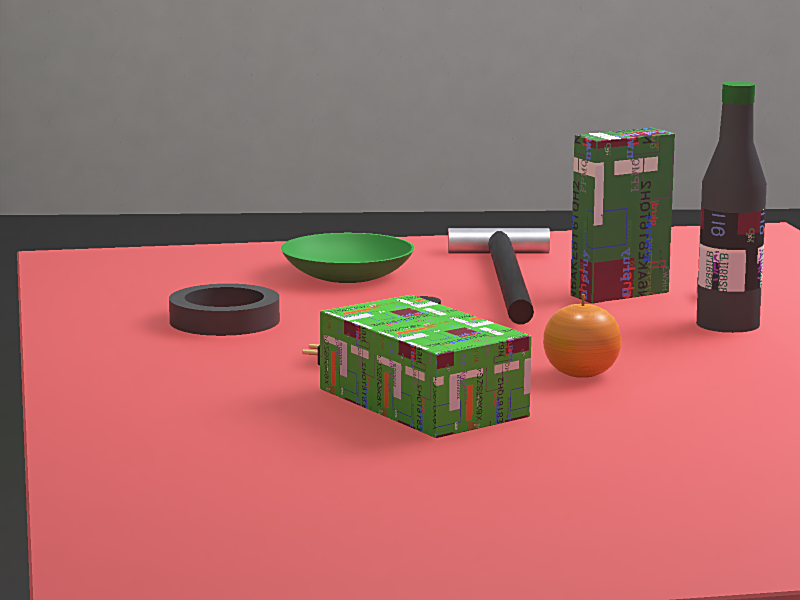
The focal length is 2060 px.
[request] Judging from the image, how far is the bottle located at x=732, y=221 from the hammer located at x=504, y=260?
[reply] 0.29 metres.
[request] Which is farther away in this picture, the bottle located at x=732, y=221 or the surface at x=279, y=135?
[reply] The surface at x=279, y=135.
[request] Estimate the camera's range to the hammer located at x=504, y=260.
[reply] 2.11 metres.
